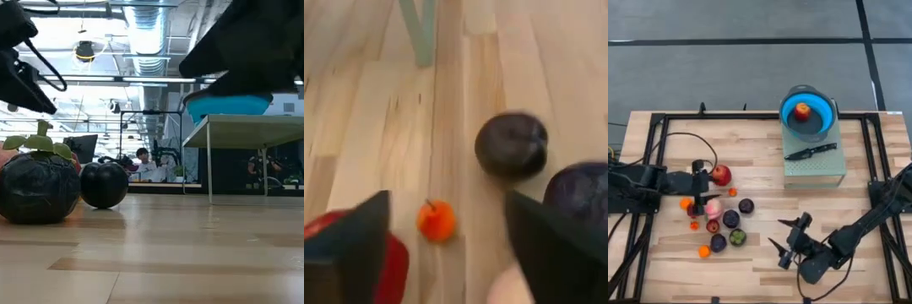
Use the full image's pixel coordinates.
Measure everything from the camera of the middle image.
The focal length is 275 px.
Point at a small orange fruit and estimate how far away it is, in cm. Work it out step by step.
Location: (436, 220)
Endpoints: (435, 243), (438, 200)
Size in the image = sqrt((438 - 435)**2 + (243 - 200)**2) = 43 px
Real size ~ 3.3 cm
Distance from the camera = focal length * real size / size in the image = 275 * 3.3 / 43 = 21.1 cm
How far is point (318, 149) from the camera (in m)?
0.302
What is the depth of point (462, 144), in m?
0.269
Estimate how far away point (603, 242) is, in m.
0.065
